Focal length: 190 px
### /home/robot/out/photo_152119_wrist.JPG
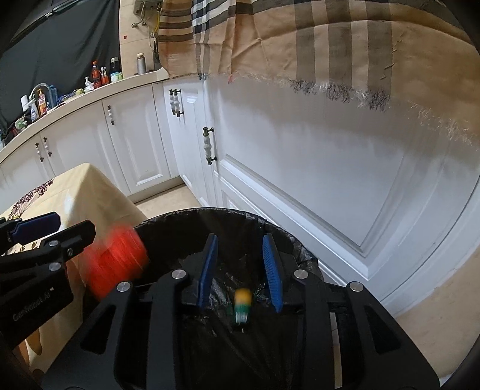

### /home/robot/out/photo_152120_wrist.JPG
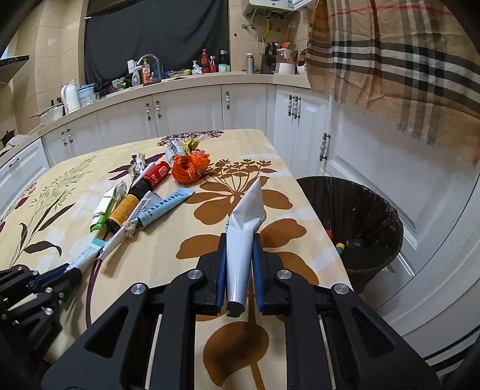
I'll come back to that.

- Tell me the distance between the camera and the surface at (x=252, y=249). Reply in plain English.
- Its depth is about 0.109 metres.
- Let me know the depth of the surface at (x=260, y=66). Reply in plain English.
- 1.367 metres or so.
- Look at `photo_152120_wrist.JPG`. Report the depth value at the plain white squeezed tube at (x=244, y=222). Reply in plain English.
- Roughly 0.128 metres from the viewpoint.
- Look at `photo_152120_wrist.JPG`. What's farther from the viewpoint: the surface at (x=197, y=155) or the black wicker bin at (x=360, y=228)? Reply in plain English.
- It would be the black wicker bin at (x=360, y=228).
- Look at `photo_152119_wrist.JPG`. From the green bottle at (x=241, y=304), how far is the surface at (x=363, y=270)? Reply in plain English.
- 0.203 metres or so.
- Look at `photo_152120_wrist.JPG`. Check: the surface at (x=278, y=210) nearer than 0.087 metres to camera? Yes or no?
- no
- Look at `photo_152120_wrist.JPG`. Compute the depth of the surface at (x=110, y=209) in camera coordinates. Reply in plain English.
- Looks like 0.183 metres.
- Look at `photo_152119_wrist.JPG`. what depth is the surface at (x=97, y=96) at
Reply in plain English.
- Depth: 0.631 metres.
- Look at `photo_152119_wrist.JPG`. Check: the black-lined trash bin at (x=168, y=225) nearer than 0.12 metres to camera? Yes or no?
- no
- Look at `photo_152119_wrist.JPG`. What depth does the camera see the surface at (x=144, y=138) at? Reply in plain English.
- Somewhere near 0.933 metres.
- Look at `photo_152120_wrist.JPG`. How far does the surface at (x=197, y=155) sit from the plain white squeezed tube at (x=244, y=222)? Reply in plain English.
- Straight line: 0.170 metres.
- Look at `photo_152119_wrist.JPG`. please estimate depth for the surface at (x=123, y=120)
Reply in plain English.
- 0.801 metres.
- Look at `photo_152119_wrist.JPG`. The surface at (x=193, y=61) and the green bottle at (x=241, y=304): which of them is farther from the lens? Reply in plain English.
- Farther: the surface at (x=193, y=61)
